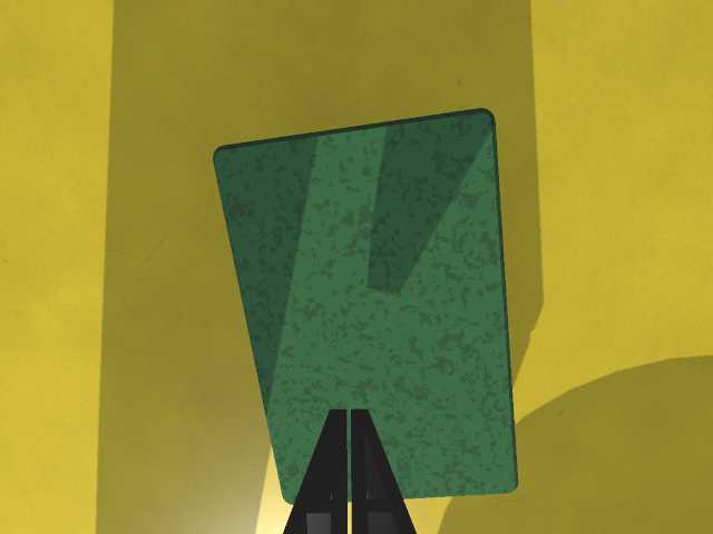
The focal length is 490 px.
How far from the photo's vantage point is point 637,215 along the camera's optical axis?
0.13 meters

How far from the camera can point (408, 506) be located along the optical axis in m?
0.16

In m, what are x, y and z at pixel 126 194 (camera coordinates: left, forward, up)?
(0.065, 0.138, 0.021)

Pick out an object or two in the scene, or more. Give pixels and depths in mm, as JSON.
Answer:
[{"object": "sponge", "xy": [379, 295], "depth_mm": 112}]

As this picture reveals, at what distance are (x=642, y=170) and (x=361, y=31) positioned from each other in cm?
8.0

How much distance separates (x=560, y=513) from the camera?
0.15m

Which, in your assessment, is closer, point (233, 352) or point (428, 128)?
point (428, 128)

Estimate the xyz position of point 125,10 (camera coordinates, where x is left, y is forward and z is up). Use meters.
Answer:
(0.059, 0.126, 0.066)

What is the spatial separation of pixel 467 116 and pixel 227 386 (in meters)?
0.11

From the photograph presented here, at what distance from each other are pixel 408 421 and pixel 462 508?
0.189ft

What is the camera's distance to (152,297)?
146 millimetres

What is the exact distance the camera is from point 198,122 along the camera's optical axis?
0.431 feet

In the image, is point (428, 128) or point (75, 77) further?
point (75, 77)

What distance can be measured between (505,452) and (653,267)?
0.209ft

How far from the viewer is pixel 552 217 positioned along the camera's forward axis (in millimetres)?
130

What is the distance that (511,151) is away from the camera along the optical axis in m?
0.13

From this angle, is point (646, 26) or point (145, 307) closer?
point (646, 26)

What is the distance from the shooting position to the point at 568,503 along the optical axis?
0.501 feet
